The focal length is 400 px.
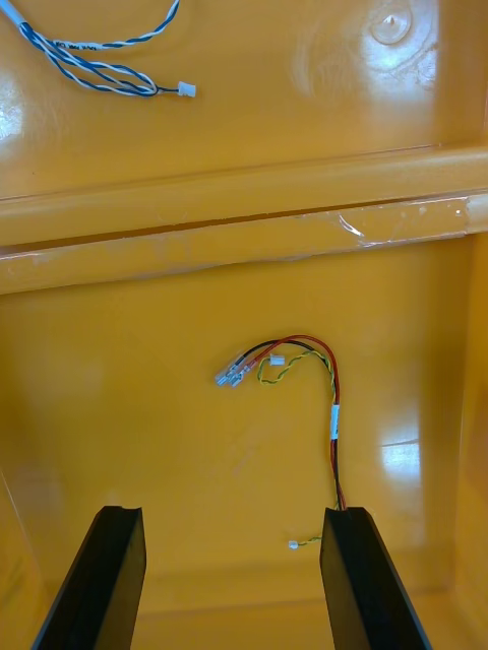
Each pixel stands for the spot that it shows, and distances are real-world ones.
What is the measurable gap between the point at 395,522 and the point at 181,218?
0.846ft

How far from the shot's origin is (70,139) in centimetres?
19.9

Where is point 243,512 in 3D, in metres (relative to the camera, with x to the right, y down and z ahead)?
(0.006, 0.129, 0.275)

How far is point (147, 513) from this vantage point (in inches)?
10.74

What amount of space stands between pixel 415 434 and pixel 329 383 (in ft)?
0.227

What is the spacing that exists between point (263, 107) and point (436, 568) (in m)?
0.331

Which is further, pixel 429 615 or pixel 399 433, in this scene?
pixel 429 615

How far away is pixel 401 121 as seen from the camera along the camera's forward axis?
19.9cm

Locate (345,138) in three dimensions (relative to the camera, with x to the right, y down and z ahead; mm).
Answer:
(55, -94, 201)

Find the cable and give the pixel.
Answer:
[334,420]

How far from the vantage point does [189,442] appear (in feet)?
0.839

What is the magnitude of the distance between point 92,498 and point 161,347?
0.401 ft

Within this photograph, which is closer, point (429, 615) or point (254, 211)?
point (254, 211)

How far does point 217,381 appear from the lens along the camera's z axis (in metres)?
0.241

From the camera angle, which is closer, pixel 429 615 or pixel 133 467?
pixel 133 467

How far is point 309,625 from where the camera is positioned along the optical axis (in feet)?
0.960

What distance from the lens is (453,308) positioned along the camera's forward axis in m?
0.230

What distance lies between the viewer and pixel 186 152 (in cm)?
20.2
